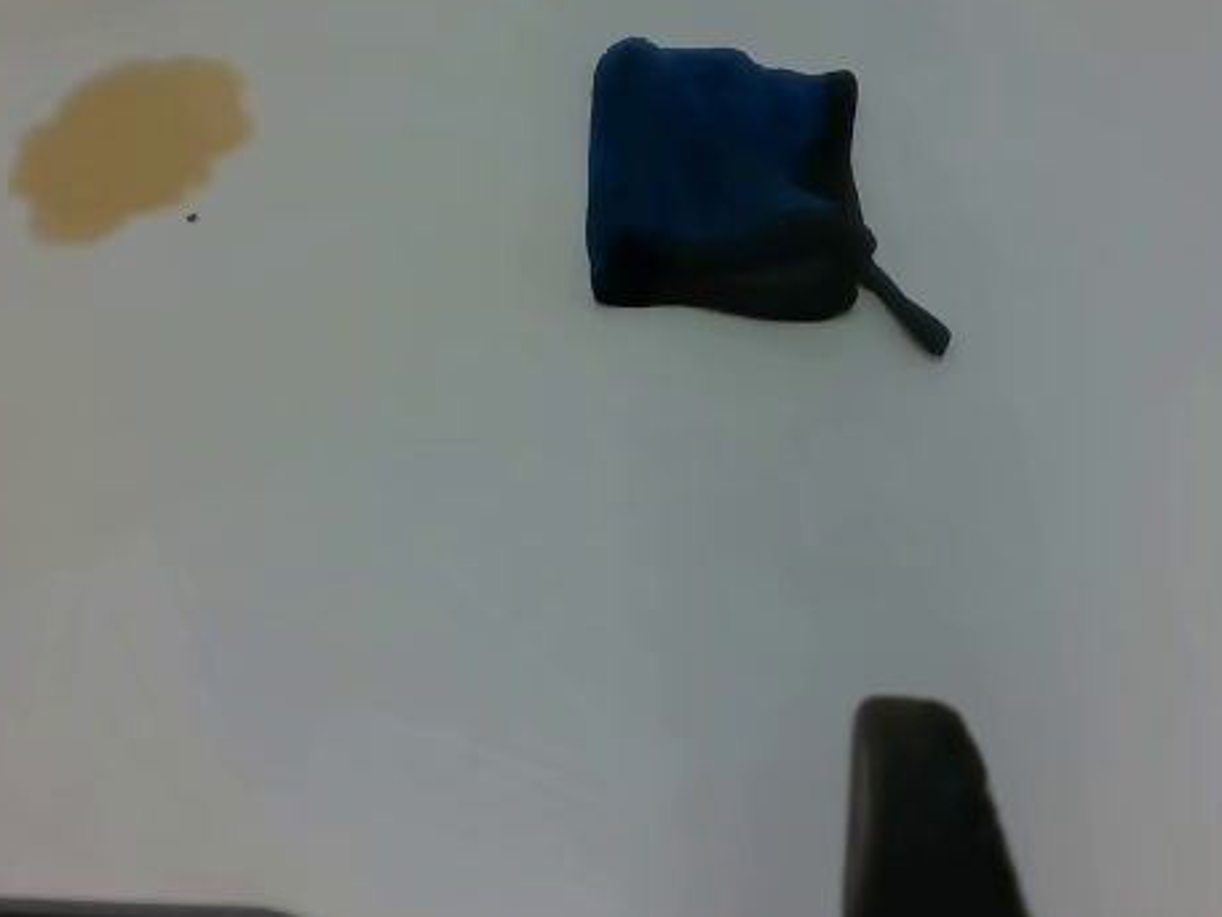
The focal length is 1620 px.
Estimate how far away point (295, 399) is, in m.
0.554
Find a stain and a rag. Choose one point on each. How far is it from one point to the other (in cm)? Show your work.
Stain: at (132, 145), depth ≈ 61.6 cm
Rag: at (720, 209), depth ≈ 57.0 cm
Gap across the image ≈ 22.0 cm
Depth gap = 61.6 − 57.0 = 4.6 cm
Distance = √(gap across the image² + depth gap²) = √(22.0² + 4.6²) = 22.5 cm
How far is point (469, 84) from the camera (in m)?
0.629
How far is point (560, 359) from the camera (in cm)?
55.9
